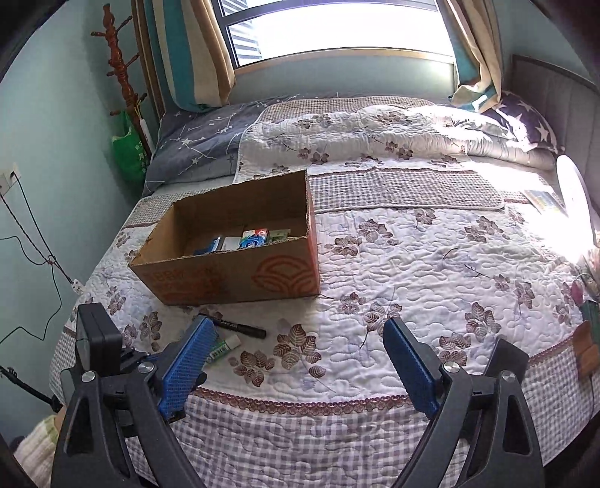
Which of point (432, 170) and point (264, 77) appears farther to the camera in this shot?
point (264, 77)

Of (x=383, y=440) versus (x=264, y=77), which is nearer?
(x=383, y=440)

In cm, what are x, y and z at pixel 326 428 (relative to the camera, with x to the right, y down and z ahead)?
(3.7, 20.9, 22.5)

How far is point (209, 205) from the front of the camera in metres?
0.495

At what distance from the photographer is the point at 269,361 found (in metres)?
0.310

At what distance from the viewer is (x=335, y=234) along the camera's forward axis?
470 mm

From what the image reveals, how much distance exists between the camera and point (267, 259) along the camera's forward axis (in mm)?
312

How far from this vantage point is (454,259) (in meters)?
0.362

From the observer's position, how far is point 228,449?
0.214 m

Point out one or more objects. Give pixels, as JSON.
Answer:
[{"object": "coat stand", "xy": [124, 75]}]

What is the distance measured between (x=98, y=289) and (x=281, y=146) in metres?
0.743

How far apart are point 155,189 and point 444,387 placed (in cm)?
109.9

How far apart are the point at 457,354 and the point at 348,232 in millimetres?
313

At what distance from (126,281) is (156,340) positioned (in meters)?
0.245

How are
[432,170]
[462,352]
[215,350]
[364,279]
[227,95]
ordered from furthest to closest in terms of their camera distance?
1. [227,95]
2. [432,170]
3. [364,279]
4. [215,350]
5. [462,352]

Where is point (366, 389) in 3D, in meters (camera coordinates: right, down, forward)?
(0.090, 0.170, 0.253)

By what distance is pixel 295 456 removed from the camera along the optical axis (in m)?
0.203

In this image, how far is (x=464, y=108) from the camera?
689 millimetres
